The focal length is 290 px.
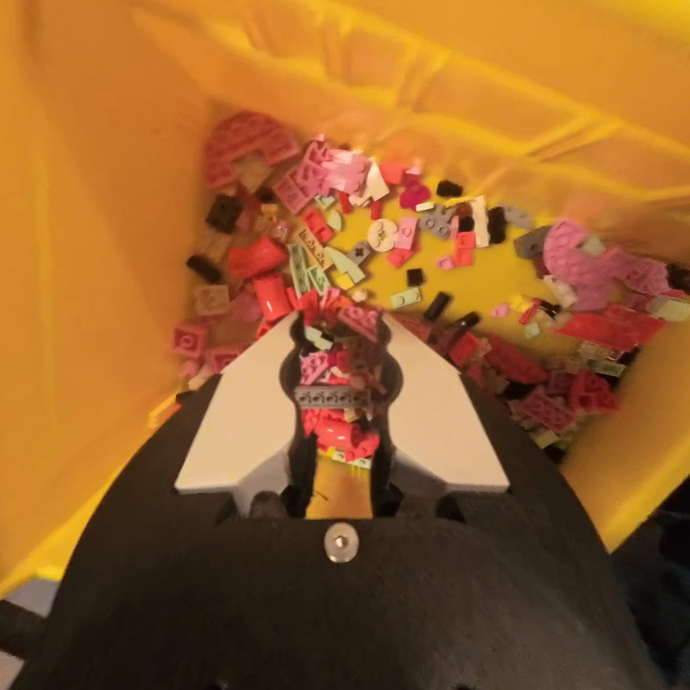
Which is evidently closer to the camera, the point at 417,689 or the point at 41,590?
the point at 417,689

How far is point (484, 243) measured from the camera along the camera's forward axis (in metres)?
0.148

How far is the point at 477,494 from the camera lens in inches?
2.43

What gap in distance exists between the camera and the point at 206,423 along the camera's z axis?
7.7 centimetres

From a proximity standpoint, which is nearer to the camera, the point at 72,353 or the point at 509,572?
the point at 509,572

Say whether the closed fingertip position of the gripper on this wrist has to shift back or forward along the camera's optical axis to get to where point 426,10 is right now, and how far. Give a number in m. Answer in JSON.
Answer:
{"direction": "back", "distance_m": 0.092}

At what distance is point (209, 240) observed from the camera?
15.1 cm

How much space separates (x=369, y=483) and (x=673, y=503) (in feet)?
1.232

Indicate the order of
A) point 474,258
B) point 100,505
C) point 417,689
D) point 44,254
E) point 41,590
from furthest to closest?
point 41,590, point 474,258, point 44,254, point 100,505, point 417,689

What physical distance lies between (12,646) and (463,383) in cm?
270.2

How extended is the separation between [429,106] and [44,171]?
11.4cm

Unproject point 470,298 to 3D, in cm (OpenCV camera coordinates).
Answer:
(7.1, -2.6, 16.5)

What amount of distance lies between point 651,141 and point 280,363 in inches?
4.73

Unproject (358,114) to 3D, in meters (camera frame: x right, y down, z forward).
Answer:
(0.005, -0.084, 0.106)

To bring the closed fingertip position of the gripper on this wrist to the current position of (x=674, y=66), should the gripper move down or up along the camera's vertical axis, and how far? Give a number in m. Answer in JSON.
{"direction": "up", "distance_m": 0.039}

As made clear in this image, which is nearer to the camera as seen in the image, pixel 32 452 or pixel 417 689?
pixel 417 689

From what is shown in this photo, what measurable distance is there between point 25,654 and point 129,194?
2677 millimetres

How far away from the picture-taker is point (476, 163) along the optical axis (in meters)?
0.115

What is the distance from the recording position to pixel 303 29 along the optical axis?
0.074 metres

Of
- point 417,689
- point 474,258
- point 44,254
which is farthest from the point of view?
point 474,258

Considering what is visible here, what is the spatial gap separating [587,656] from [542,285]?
0.163 metres

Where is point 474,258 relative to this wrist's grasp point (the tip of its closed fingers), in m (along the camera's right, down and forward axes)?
(0.070, -0.032, 0.005)

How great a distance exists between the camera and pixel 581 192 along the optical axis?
0.112 m

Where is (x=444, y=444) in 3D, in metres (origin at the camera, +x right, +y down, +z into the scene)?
(0.025, 0.025, 0.072)

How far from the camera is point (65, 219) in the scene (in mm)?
91

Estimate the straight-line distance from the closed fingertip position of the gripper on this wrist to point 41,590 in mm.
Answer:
388

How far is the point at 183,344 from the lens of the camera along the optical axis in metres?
0.165
